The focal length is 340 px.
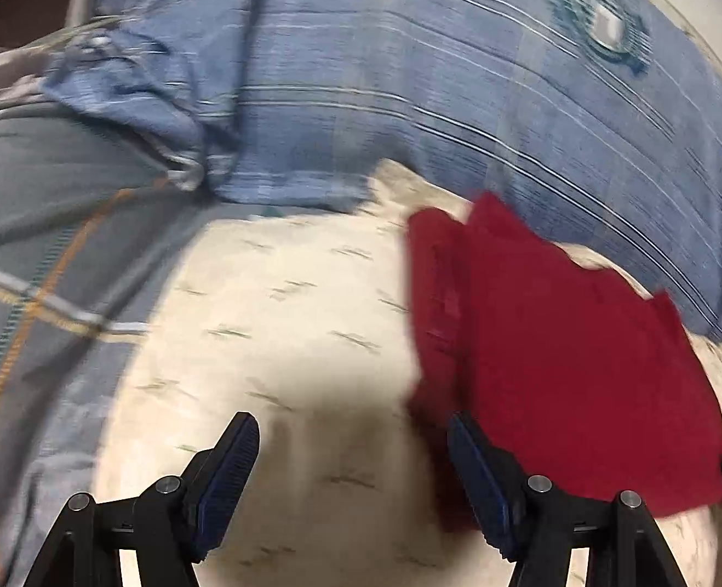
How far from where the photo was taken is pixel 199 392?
0.419 ft

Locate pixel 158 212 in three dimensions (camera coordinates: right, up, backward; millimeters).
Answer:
(-136, 58, -200)

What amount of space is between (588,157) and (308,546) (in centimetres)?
40.8

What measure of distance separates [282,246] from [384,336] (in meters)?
0.090

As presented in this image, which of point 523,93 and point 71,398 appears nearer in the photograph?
point 71,398

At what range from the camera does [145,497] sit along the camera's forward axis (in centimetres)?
5.9

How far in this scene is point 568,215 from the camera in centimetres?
31.2

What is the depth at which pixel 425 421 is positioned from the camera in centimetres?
14.5

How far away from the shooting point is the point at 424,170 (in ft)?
0.965

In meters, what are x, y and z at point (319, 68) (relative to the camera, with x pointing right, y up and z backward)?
(-0.035, 0.202, -0.256)

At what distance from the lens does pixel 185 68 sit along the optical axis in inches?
8.08

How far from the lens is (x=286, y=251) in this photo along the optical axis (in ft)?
0.682

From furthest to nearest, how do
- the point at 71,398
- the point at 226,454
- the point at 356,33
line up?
the point at 356,33 > the point at 71,398 > the point at 226,454

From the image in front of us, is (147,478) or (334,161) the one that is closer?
(147,478)

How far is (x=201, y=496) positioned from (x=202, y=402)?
67 millimetres

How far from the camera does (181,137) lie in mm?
211

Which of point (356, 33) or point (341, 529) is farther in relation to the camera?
point (356, 33)

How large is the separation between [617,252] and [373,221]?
12.05 inches

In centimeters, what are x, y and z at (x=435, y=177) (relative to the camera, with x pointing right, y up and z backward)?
(6.8, 10.6, -29.7)

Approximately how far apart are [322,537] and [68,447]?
5.00 inches

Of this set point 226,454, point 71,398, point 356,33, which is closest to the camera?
point 226,454

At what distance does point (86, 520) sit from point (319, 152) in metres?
0.300

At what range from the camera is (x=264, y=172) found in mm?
284
